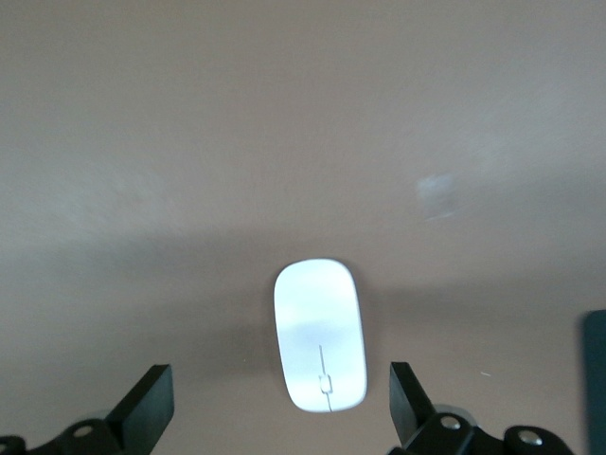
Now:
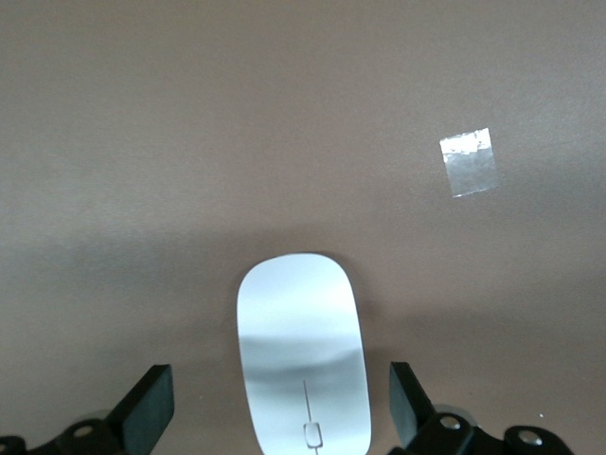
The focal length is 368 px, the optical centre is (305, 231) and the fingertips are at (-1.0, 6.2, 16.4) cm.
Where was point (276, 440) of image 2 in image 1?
[300, 385]
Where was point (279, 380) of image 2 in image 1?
[303, 345]
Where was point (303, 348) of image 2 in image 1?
[320, 324]
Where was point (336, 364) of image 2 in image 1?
[343, 334]
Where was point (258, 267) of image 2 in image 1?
[288, 269]
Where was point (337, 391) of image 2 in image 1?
[343, 352]
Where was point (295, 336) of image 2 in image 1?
[315, 315]
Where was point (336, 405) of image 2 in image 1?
[342, 361]
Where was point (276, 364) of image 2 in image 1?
[301, 334]
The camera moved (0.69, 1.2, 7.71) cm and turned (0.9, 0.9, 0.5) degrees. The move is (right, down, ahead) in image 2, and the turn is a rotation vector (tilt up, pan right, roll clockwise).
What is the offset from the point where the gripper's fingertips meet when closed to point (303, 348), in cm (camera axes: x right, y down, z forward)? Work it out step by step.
In image 1: (320, 324)
Lens distortion: small
With the camera's turn undone = (320, 324) rotated by (-0.9, -0.9, -0.5) degrees = (315, 330)
Disparity in y = 330 - 348 = -18 px
Pixels from centre = 330 - 231 = 99 px
Depth = (focal length * move down - pixels from centre * move ahead) / disparity = (368 * 1.2 - 99 * 7.71) / (-18) = (441.6 - 763.29) / (-18) = -321.69 / (-18) = 17.9 cm
Right of the camera = (x - centre x) * depth / focal length = (303 - 305) * 17.9 / 368 = -0.1 cm
Down from the camera = (y - centre y) * depth / focal length = (348 - 231) * 17.9 / 368 = 5.7 cm
From the fingertips = (right, down, depth) - fingertips = (-0.1, 5.7, 17.9) - (-1.0, 6.2, 16.4) = (0.9, -0.5, 1.5) cm
Between the fingers? maybe
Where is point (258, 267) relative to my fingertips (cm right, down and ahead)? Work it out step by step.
In image 1: (288, 269)
Lens distortion: small
With the camera's turn undone = (288, 269) rotated by (-0.9, -0.9, -0.5) degrees = (283, 275)
Disparity in x = 283 - 258 = 25 px
Pixels from centre = 283 - 305 = -22 px
Depth = (focal length * move right - pixels from centre * move ahead) / disparity = (368 * 0.69 - (-22) * 7.71) / 25 = (253.92 - (-169.62)) / 25 = 423.54 / 25 = 16.9 cm
Right of the camera = (x - centre x) * depth / focal length = (258 - 305) * 16.9 / 368 = -2.2 cm
Down from the camera = (y - centre y) * depth / focal length = (267 - 231) * 16.9 / 368 = 1.7 cm
From the fingertips = (right, down, depth) - fingertips = (-2.2, 1.7, 16.9) - (-1.0, 6.2, 16.4) = (-1.2, -4.5, 0.5) cm
Between the fingers? no
